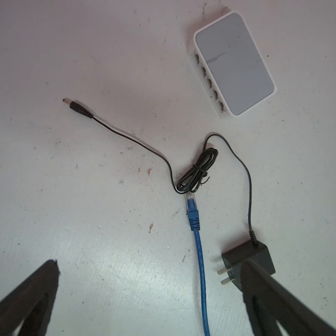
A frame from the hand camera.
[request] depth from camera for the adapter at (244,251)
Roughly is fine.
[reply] 25 cm
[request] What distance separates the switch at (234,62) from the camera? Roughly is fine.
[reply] 23 cm
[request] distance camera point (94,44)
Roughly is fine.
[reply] 21 cm
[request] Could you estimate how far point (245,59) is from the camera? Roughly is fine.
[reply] 23 cm
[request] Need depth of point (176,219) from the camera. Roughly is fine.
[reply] 24 cm
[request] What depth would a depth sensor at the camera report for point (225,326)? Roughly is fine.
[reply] 26 cm
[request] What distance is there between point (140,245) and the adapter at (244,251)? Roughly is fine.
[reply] 13 cm
